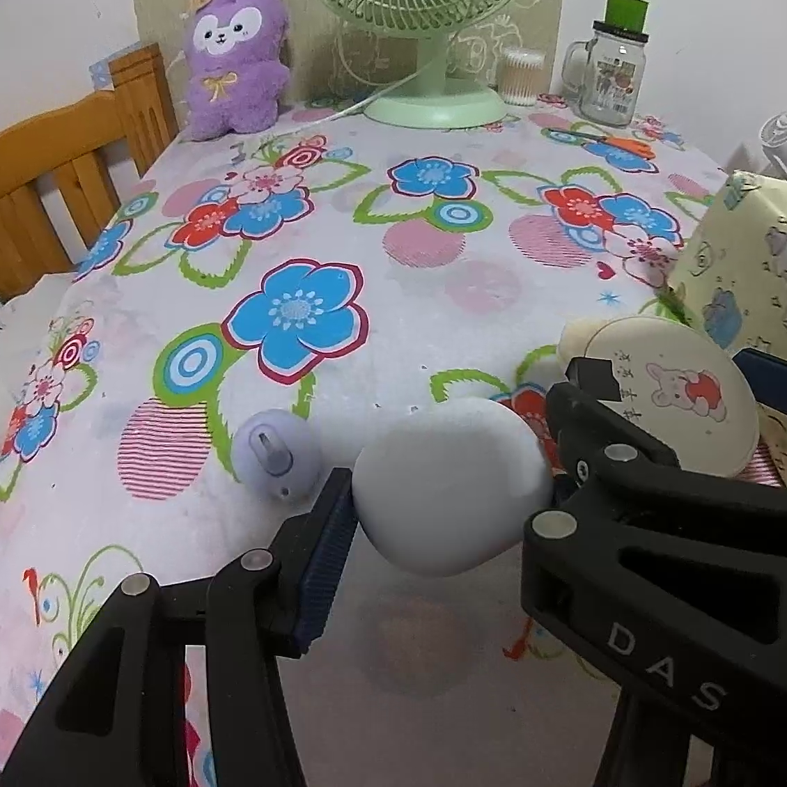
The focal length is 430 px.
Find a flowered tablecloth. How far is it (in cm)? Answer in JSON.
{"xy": [306, 216], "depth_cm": 29.0}
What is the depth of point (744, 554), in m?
0.049
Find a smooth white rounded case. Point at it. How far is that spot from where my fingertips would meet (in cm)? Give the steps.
Where the fingertips would meet: at (448, 479), depth ≈ 13.1 cm
Smooth white rounded case: at (452, 488), depth ≈ 10.3 cm
Forward = object depth − fingertip depth = 10.3 − 13.1 = -2.8 cm
Right of the fingertips ≈ 0.1 cm
Down from the fingertips ≈ -0.5 cm
Straight-line distance = √(forward² + right² + down²) = √((-2.8)² + 0.1² + (-0.5)²) = 2.8 cm
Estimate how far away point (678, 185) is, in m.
0.370
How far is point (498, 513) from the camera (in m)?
0.100
